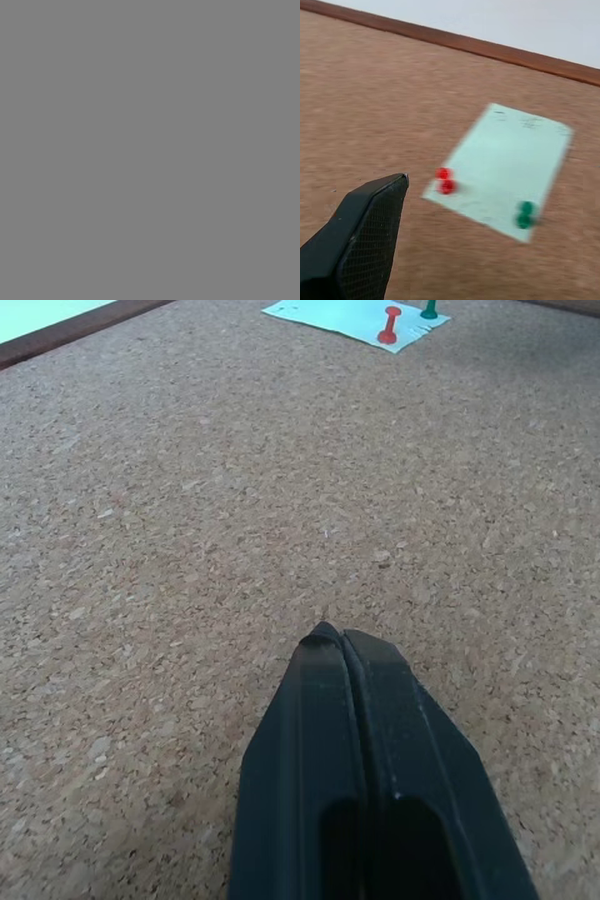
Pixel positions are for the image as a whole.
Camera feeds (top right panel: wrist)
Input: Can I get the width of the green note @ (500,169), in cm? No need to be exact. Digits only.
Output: 5
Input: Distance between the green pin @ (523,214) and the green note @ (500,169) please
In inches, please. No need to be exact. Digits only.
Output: 1
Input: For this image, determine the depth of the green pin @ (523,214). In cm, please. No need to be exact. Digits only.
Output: 13
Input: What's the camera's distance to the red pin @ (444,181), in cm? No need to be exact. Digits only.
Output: 13
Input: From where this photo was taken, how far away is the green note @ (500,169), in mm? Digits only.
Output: 146
